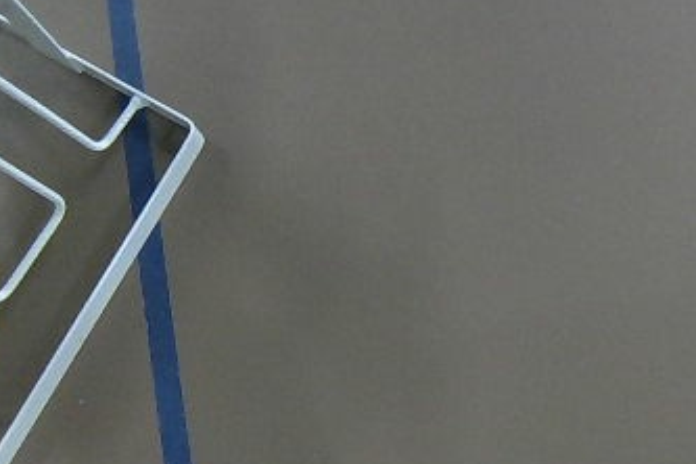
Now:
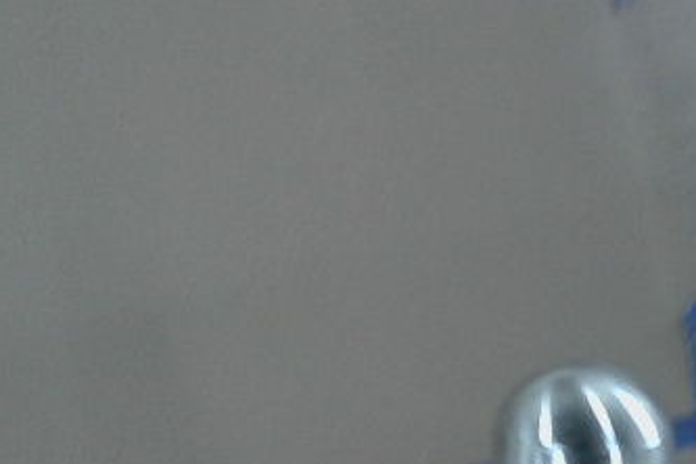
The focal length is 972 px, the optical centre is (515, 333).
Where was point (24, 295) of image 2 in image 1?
[636, 236]
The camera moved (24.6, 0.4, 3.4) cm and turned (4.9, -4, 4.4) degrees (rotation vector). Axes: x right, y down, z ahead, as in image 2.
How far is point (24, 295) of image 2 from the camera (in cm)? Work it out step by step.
Match in image 1: (636, 236)
Lens distortion: small
With the camera's turn undone = (636, 236) rotated by (-4.9, 4, -4.4) degrees = (700, 307)
Shift in x = 700 - 24 = 676 px
Pixels from centre = 700 - 515 = 185 px
Depth = (focal length * move right - pixels from centre * move ahead) / shift = (972 * 24.6 - 185 * 3.4) / 676 = (23911.2 - 629) / 676 = 23282.2 / 676 = 34.4 cm
